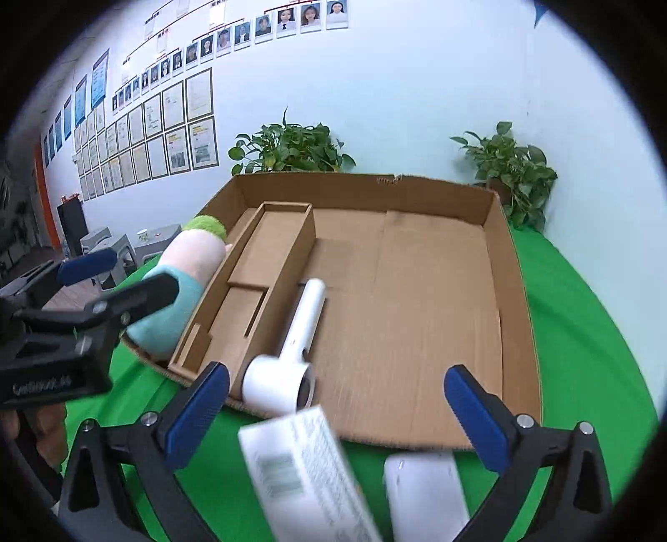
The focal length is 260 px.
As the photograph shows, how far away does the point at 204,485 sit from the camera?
165mm

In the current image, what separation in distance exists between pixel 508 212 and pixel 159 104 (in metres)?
2.23

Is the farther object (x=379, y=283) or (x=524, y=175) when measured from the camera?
(x=524, y=175)

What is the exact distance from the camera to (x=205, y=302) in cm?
27.4

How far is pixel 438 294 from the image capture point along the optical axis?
1.055ft

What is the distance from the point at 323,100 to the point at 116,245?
69.03 inches

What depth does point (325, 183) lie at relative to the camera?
1.396 feet

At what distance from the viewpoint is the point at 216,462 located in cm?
18.8

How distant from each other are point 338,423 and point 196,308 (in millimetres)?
200

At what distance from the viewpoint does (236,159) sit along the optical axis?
91.7 centimetres

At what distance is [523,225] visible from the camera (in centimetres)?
73.9

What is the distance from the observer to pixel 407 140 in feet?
3.43

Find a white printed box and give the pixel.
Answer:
(309,480)

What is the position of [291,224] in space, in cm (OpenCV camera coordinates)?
(-6.3, -8.9, 36.0)

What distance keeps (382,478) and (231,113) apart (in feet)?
5.45

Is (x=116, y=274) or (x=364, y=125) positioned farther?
(x=116, y=274)

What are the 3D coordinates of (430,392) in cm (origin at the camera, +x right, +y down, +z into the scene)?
(10.1, 11.4, 24.4)
